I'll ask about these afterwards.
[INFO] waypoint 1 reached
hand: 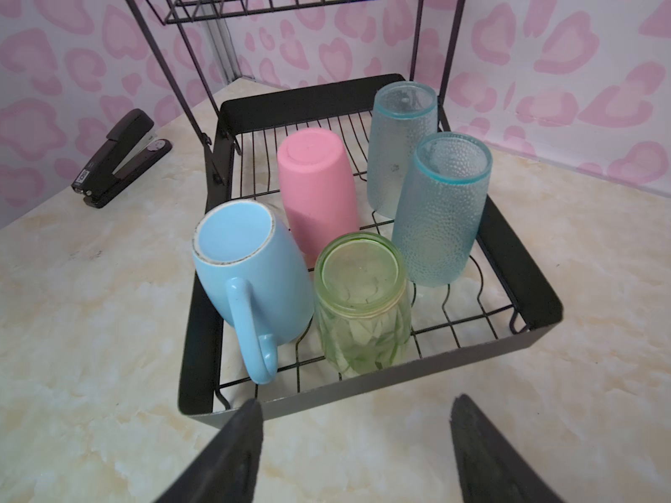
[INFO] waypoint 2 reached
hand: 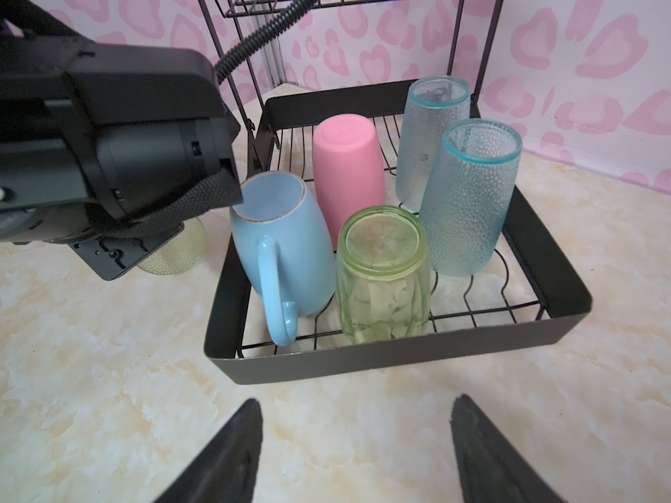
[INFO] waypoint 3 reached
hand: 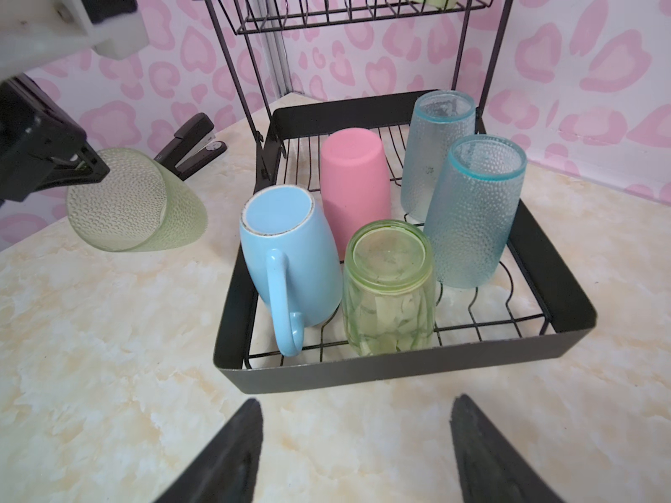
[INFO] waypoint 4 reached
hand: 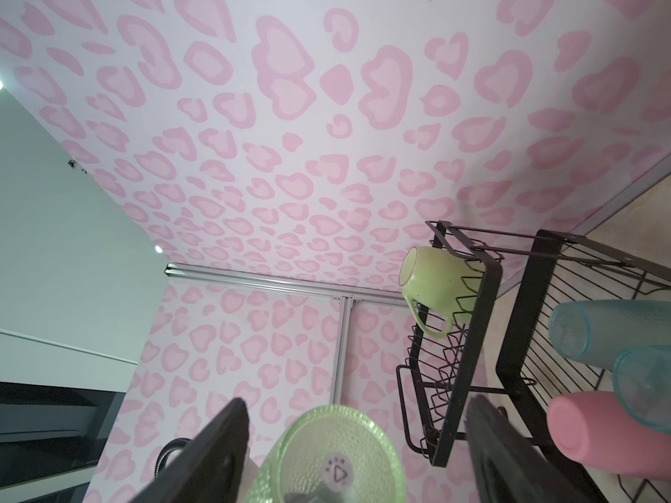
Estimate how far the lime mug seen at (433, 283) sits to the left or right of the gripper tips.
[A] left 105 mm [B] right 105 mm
B
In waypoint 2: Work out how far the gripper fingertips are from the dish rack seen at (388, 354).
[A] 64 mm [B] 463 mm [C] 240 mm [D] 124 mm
D
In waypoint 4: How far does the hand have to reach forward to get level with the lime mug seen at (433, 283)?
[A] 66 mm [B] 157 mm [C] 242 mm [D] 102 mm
C
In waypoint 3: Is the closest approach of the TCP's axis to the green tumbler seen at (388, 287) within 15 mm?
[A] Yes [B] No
B
